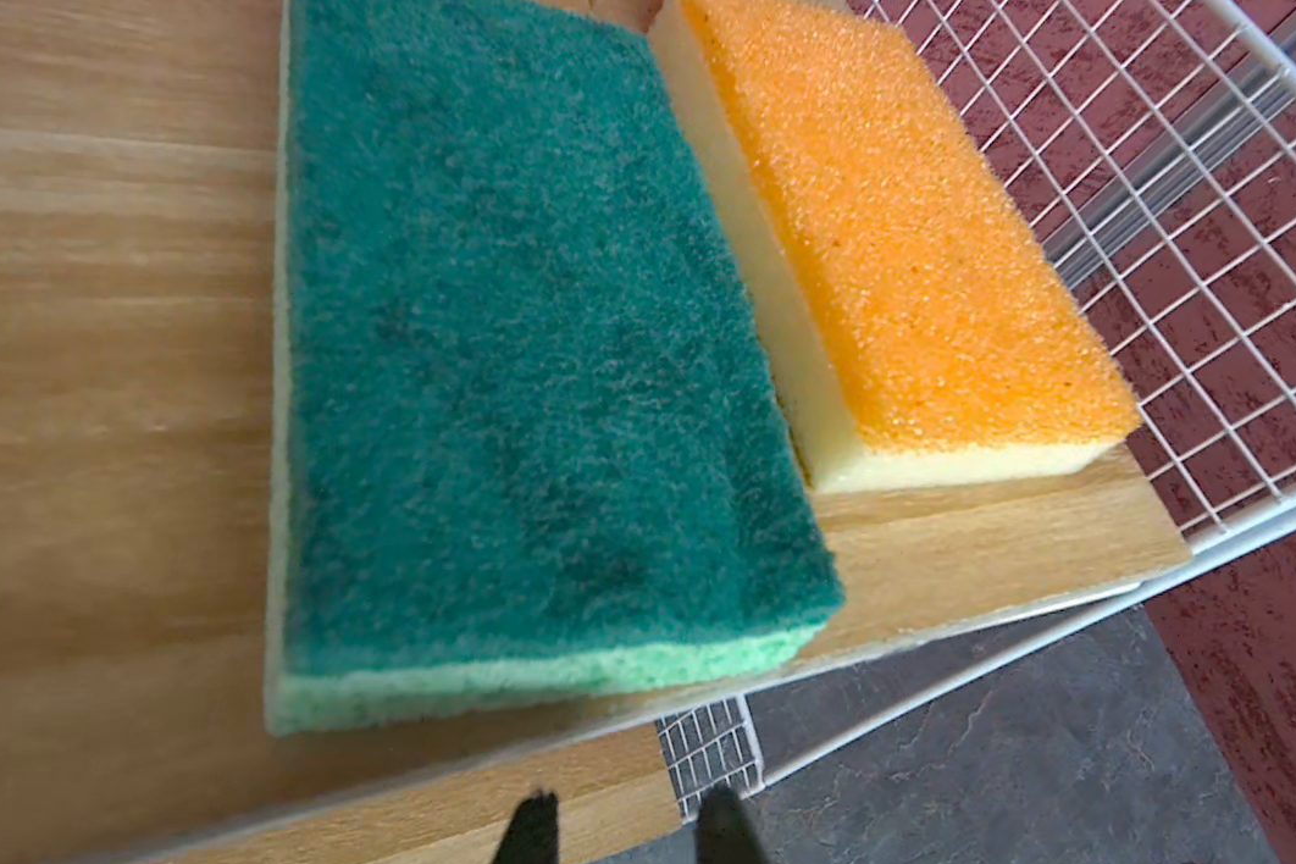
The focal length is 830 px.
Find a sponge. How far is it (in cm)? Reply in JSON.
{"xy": [543, 520], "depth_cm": 10.0}
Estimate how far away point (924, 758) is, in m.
0.432
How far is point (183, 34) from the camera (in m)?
0.148
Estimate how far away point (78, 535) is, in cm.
9.8
